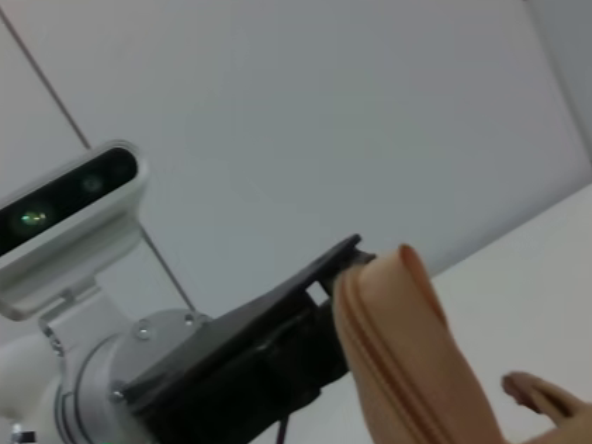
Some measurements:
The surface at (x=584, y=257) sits 705 mm from the camera.
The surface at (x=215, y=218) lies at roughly 774 mm from the camera.
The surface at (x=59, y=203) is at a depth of 308 mm.
